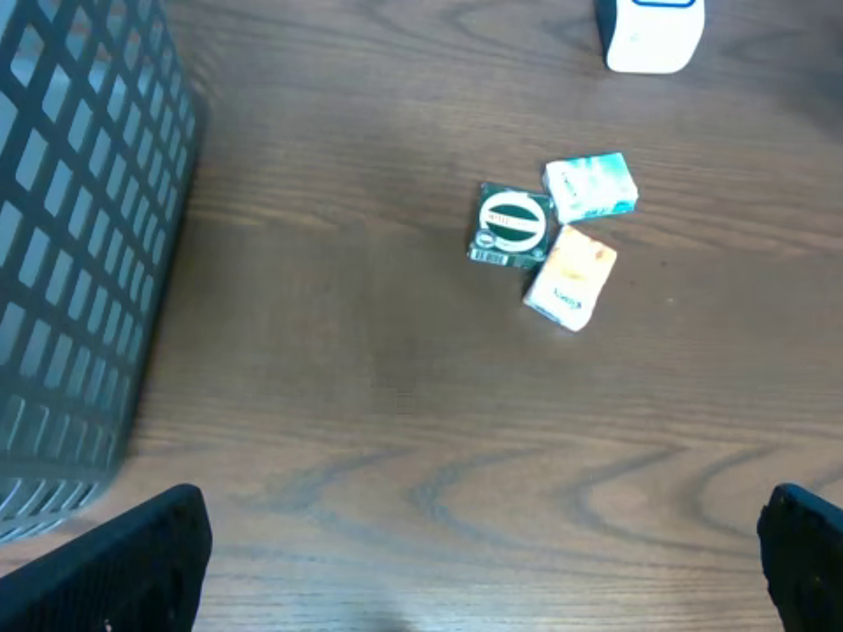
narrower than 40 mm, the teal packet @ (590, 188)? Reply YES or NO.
NO

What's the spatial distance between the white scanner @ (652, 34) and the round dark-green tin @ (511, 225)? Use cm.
24.8 cm

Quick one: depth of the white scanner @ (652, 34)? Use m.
0.543 m

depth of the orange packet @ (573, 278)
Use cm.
46.2 cm

